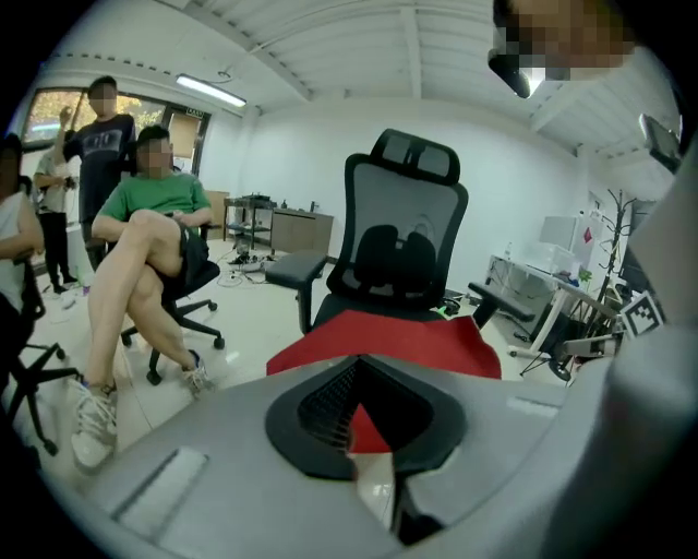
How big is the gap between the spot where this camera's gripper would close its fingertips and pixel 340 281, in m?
0.508

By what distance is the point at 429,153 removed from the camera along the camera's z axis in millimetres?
521

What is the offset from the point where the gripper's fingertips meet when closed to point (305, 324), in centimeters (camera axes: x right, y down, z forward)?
(-14.5, 8.4, 34.4)

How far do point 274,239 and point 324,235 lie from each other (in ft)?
2.586

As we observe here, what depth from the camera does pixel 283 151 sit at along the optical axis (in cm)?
232.0

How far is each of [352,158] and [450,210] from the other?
17.23 inches

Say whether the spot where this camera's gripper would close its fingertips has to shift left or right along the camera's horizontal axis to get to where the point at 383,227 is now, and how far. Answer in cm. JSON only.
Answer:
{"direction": "right", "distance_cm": 10.2}

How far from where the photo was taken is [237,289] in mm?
1282

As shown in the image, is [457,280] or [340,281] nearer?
[340,281]

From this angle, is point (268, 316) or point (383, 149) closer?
point (383, 149)

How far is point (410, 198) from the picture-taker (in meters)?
0.584

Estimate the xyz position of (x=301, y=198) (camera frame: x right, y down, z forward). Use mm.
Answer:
(-836, -1278, 2445)

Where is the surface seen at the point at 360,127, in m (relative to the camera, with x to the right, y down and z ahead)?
(0.100, -2.139, 1.864)

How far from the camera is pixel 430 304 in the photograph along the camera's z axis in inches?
24.33

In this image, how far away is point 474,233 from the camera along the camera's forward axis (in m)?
1.799

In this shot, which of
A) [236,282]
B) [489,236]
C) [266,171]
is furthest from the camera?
[266,171]

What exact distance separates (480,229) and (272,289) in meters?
2.502

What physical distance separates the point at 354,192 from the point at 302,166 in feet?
7.860

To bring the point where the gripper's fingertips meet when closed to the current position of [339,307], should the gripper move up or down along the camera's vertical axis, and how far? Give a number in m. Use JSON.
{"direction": "down", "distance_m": 0.048}

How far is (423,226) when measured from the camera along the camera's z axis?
0.594 meters

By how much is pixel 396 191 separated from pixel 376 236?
0.197m

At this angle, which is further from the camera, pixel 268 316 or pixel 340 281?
pixel 268 316

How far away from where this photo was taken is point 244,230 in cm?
244.2

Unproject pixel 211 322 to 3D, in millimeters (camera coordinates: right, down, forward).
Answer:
(-913, 292, 844)

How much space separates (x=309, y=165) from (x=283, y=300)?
2.183 m

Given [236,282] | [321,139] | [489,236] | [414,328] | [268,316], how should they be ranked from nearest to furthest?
[414,328]
[268,316]
[236,282]
[489,236]
[321,139]

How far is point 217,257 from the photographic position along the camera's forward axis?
1.894 metres
